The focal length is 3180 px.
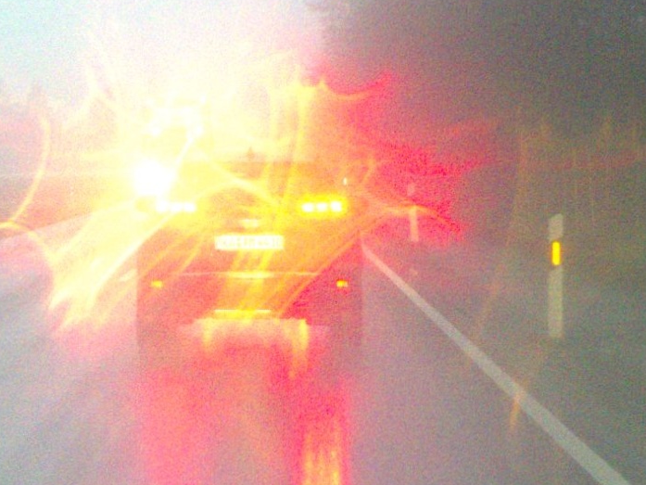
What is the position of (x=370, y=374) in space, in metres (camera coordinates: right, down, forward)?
(0.35, 0.96, 23.42)

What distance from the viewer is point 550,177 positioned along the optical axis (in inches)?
1072

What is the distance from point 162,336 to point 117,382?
1.56ft

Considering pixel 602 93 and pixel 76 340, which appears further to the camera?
pixel 602 93

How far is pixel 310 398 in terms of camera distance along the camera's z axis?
76.7 ft

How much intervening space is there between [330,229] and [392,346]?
969mm

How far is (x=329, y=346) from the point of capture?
23.2m

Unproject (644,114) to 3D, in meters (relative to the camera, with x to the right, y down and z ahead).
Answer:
(4.20, -1.66, 41.41)

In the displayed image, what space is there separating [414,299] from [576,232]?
4.13 metres

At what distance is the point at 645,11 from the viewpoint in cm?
4135

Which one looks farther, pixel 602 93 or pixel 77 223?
pixel 602 93

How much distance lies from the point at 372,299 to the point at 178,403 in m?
1.62

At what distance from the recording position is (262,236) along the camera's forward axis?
23359mm

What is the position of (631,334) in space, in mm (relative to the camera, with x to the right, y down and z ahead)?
(2623, 777, 27034)

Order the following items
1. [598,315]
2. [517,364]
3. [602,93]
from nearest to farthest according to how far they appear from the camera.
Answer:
1. [517,364]
2. [598,315]
3. [602,93]

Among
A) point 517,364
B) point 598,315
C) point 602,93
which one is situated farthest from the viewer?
point 602,93

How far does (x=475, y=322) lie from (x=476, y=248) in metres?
0.54

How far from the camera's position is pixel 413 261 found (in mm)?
23499

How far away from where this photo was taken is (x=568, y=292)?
27.2 m

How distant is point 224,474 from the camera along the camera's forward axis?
922 inches

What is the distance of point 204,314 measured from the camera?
23469mm

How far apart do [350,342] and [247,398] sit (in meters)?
0.87
